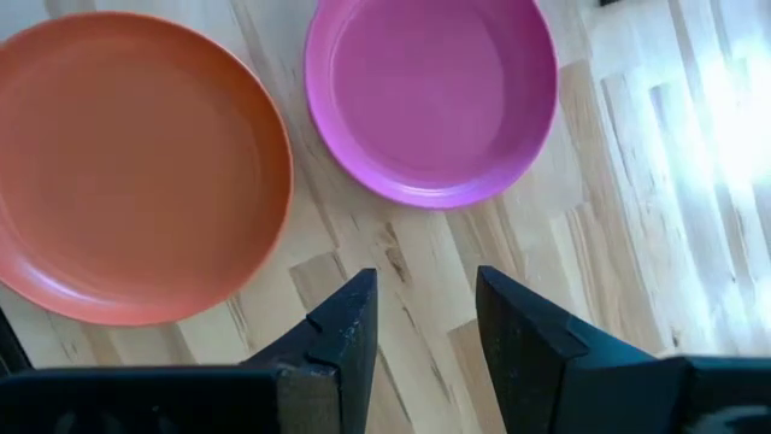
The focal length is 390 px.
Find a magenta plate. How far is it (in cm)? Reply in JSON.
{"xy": [430, 98], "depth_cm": 31.3}
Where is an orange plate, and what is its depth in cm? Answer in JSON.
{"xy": [127, 163], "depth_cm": 26.9}
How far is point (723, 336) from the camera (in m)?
0.396
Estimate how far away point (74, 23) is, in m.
0.237
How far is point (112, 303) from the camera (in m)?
0.263
